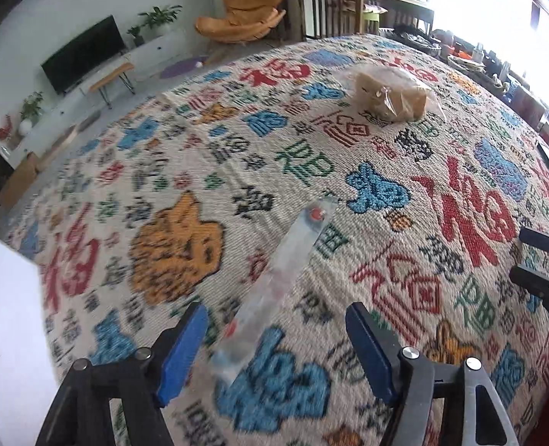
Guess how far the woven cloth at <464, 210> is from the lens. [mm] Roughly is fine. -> roughly 166 mm
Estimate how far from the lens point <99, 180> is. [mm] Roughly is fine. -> roughly 246 mm
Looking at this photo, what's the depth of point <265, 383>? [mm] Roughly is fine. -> roughly 121 mm
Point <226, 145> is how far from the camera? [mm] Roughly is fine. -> roughly 238 mm
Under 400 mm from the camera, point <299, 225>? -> yes
